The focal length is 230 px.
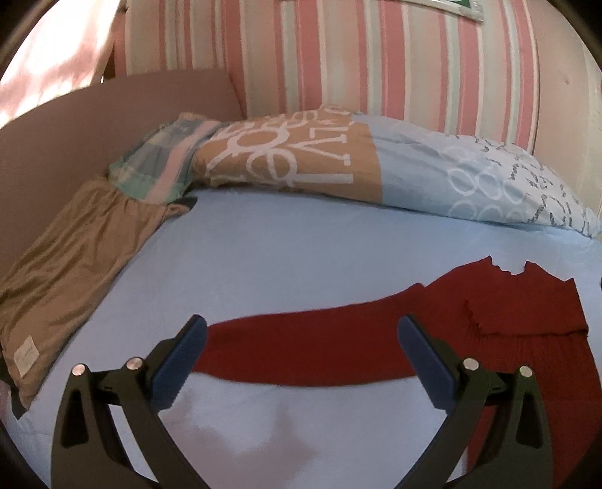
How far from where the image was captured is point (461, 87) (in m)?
0.936

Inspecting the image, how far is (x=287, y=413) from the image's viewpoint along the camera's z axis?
210 mm

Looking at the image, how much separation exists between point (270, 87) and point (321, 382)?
160.8 cm

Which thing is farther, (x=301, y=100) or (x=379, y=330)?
(x=301, y=100)

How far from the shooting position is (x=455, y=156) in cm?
52.3

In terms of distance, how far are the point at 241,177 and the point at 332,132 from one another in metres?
0.294

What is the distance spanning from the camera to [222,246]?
46.6cm

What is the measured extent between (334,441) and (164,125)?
3.810 feet

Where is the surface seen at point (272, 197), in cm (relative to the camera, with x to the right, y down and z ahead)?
(-8.1, -14.1, 64.4)

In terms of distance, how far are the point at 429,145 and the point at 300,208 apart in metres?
0.418

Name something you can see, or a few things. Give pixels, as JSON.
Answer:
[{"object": "tan garment", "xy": [67, 271]}]

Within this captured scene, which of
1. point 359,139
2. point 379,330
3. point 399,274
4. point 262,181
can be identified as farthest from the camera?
point 262,181

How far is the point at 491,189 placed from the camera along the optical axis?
18.41 inches

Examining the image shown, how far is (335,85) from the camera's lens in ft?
3.874

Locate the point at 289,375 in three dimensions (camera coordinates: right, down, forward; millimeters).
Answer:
(-14, 153, 249)

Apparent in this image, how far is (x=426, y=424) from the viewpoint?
177mm

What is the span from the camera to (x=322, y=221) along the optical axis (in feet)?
1.742

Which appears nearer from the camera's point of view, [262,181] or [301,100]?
[262,181]
